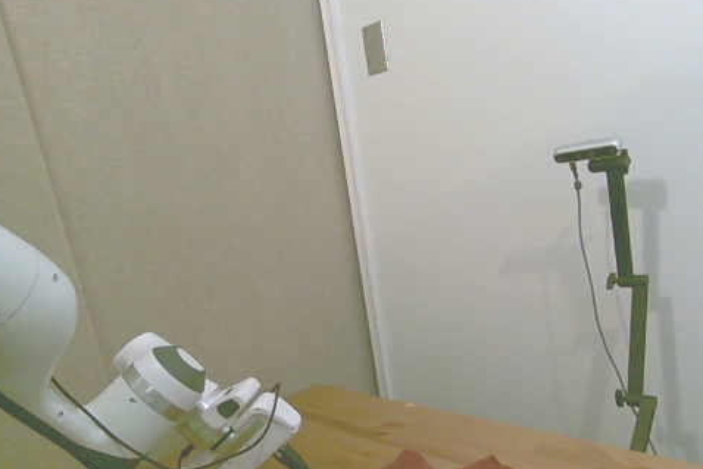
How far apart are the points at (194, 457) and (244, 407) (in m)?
0.13
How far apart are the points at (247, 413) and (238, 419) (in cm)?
1.6
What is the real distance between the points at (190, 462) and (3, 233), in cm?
45.5
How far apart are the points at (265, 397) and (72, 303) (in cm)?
31.5
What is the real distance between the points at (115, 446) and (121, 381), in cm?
8.0
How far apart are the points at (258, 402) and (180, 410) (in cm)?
11.0
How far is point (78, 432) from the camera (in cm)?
67.0
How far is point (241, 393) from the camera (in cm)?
81.0
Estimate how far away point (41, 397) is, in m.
0.61
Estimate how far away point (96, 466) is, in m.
0.70
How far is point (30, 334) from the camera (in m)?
0.54
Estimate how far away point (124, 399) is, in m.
0.71
